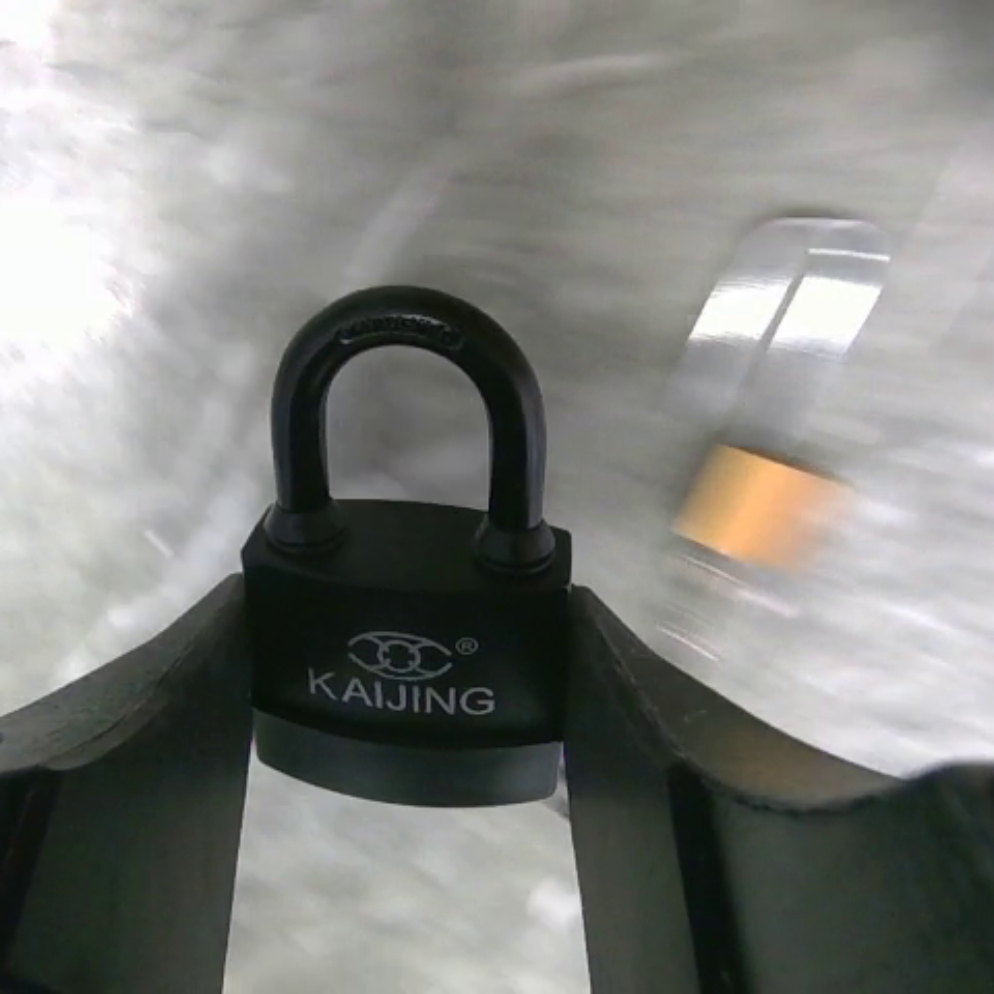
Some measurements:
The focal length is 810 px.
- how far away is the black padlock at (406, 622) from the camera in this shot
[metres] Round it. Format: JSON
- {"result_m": 0.13}
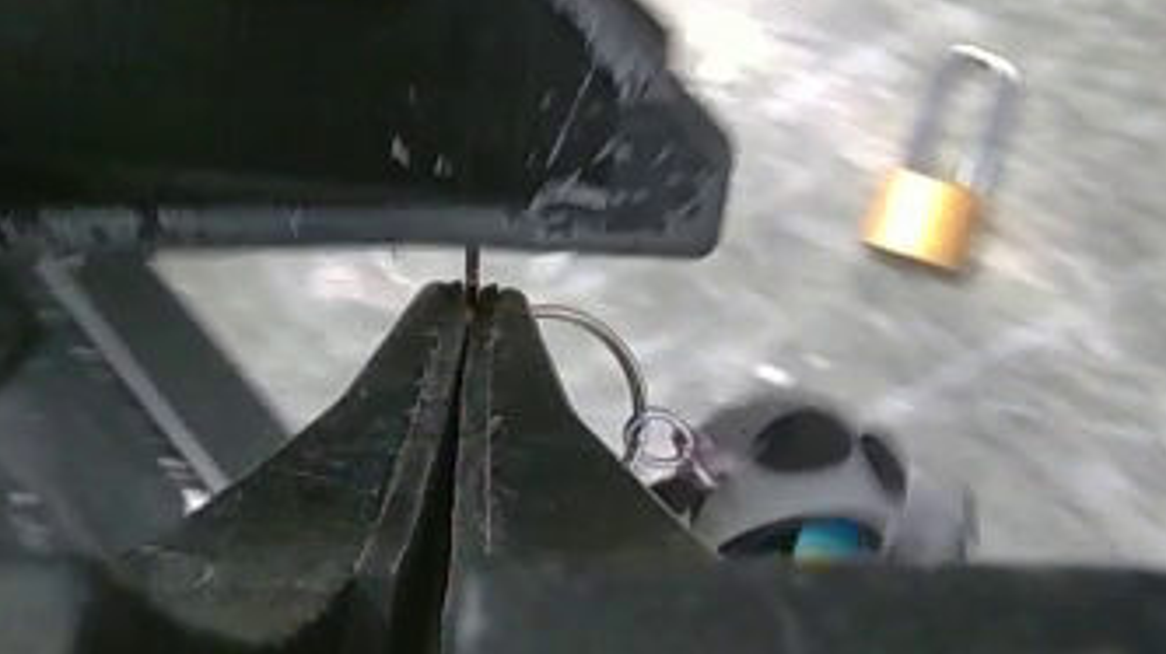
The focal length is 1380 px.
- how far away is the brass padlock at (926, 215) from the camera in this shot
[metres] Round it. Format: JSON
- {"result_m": 0.42}
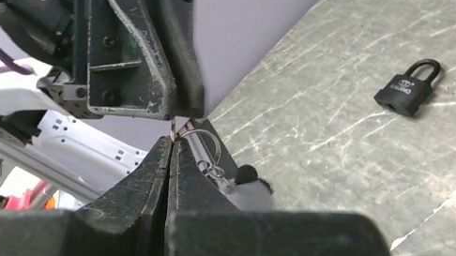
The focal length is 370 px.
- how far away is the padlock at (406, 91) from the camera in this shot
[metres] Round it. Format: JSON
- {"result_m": 0.49}
